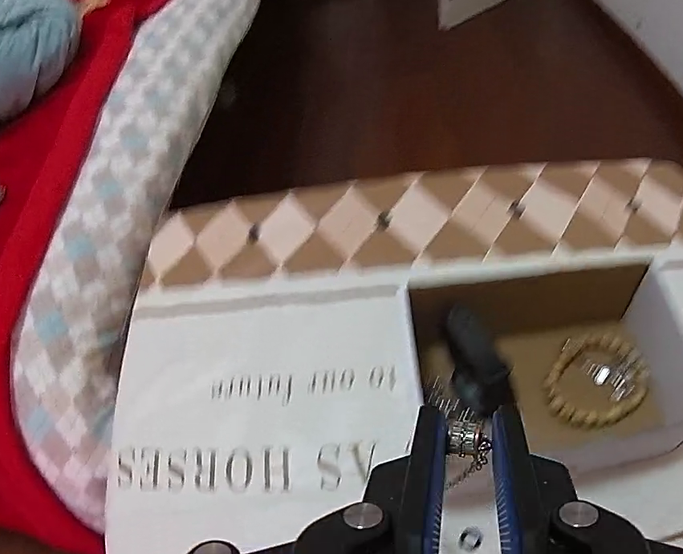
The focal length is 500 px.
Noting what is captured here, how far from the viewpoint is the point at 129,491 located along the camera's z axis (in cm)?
32.4

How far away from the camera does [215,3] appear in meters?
0.876

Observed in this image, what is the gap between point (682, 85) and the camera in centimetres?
114.1

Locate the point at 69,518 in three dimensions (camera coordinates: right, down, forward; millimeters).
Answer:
(-300, 237, 411)

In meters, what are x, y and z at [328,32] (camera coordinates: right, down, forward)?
(-0.091, -0.917, 1.709)

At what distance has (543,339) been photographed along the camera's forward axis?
0.345m

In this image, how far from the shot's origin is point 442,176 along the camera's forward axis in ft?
1.539

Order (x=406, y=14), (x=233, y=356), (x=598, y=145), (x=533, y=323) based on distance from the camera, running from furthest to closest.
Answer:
(x=406, y=14), (x=598, y=145), (x=233, y=356), (x=533, y=323)

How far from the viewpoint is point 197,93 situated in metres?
0.699

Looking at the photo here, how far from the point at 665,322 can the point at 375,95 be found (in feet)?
4.102

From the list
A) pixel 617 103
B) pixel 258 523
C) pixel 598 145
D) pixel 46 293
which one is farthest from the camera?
pixel 617 103

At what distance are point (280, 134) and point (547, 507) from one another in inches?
52.67

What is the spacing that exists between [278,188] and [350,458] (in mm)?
942

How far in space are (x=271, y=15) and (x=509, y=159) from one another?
4.393 ft

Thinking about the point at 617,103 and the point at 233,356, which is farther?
the point at 617,103

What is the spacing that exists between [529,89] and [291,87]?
73.2 cm

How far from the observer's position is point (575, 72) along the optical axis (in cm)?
137.9

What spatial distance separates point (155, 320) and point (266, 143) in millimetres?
976

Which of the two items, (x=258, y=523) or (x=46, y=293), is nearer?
(x=258, y=523)

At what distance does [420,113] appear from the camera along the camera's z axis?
4.264 feet

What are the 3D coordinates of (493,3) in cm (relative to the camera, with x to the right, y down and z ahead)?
(55.6, -113.0, 172.5)

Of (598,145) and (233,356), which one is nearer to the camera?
(233,356)

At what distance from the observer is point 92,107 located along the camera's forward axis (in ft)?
1.961
